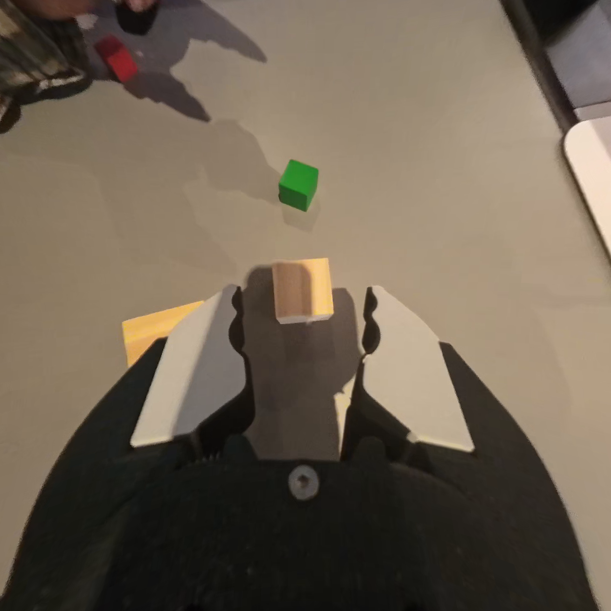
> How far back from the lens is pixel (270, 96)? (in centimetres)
24.4
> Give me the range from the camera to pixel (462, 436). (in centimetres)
6.2
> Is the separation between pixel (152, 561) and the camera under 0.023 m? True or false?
False.
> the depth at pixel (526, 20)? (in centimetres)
26.1
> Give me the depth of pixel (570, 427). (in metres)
0.194
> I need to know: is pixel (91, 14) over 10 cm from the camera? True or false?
True.
